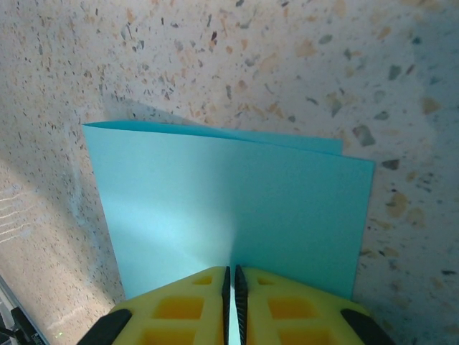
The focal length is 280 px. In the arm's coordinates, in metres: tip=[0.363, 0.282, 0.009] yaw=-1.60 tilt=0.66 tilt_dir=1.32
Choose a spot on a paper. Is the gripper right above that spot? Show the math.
Paper: pixel (193, 203)
Where the gripper would land: (235, 279)
Gap right in the image ≈ -0.015 m
Gap up in the image ≈ 0.025 m
Image right, in the arm's axes = (cos(yaw), sin(yaw)) = (cos(-1.60), sin(-1.60)) = (-0.029, -1.000)
Image up, in the arm's axes = (-sin(yaw), cos(yaw)) = (1.000, -0.029)
Move = gap right × image right + gap up × image up = -0.015 × (-0.029, -1.000) + 0.025 × (1.000, -0.029) = (0.025, 0.014) m
Goal = tip + move = (0.363, 0.282) + (0.025, 0.014) = (0.388, 0.296) m
Length of the move = √(0.025² + 0.014²) = 0.029 m
Lined up (within 0.02 m)? 0.029 ≥ 0.02, so no
